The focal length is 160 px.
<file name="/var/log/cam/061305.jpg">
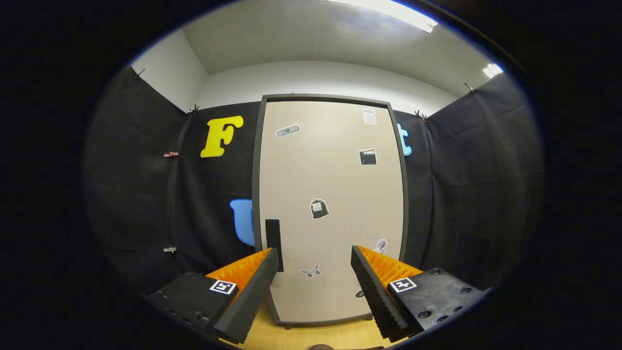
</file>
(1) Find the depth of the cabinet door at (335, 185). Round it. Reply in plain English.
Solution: The distance from the camera to the cabinet door at (335, 185) is 36 cm.
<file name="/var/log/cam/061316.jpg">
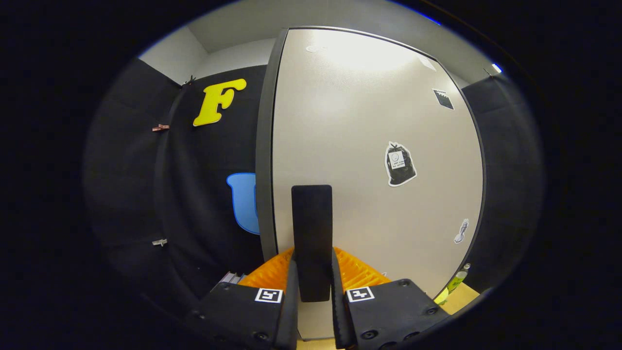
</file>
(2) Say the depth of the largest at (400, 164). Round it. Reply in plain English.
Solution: The distance from the camera to the largest at (400, 164) is 16 cm.
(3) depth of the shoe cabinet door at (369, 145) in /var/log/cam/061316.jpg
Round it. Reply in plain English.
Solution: The range from the camera to the shoe cabinet door at (369, 145) in /var/log/cam/061316.jpg is 16 cm.
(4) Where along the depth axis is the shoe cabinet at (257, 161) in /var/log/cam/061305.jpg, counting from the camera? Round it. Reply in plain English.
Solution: Seen from the camera, the shoe cabinet at (257, 161) in /var/log/cam/061305.jpg lies at a depth of 36 cm.
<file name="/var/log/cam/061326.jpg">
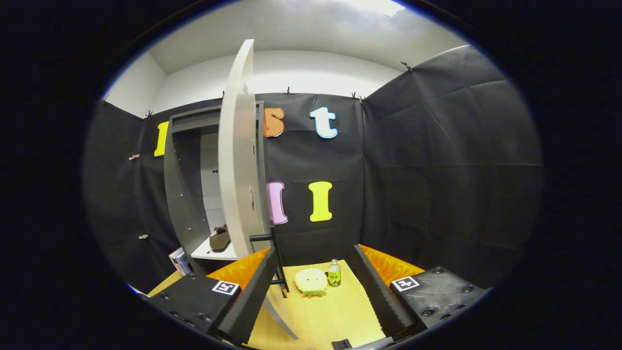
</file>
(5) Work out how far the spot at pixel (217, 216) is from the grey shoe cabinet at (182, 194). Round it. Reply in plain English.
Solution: The segment joining the spot at pixel (217, 216) and the grey shoe cabinet at (182, 194) has a length of 26 cm.
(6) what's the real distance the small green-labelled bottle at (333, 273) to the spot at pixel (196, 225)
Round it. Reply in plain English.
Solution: A string stretched from the small green-labelled bottle at (333, 273) to the spot at pixel (196, 225) would measure 70 cm.
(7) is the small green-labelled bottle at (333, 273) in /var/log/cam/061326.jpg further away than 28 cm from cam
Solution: yes
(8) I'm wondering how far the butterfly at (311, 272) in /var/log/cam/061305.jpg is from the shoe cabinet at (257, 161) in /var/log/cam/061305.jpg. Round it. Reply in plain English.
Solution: The actual distance between the shoe cabinet at (257, 161) in /var/log/cam/061305.jpg and the butterfly at (311, 272) in /var/log/cam/061305.jpg is close to 33 cm.
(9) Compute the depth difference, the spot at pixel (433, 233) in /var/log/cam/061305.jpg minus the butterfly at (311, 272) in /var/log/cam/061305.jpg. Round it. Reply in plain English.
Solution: The depth gap between the butterfly at (311, 272) in /var/log/cam/061305.jpg and the farther spot at pixel (433, 233) in /var/log/cam/061305.jpg is 51 cm.
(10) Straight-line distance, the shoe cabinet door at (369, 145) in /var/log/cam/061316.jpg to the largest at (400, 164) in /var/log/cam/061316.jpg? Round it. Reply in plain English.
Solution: Between the shoe cabinet door at (369, 145) in /var/log/cam/061316.jpg and the largest at (400, 164) in /var/log/cam/061316.jpg, the distance is 4 cm.
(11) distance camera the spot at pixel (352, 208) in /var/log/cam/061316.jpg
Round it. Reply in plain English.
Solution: Looking through the camera, the spot at pixel (352, 208) in /var/log/cam/061316.jpg is about 16 cm away.
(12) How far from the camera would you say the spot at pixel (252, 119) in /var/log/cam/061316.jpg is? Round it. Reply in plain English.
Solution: In camera coordinates, the spot at pixel (252, 119) in /var/log/cam/061316.jpg has a depth of 68 cm.
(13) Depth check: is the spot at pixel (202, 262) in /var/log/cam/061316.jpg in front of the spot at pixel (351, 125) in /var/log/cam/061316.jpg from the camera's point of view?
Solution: no
